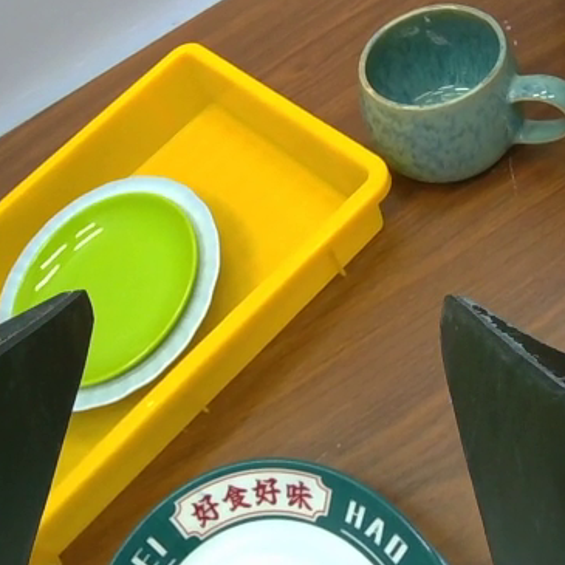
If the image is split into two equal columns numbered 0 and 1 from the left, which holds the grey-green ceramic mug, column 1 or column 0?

column 1

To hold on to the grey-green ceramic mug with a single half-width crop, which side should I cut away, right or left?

left

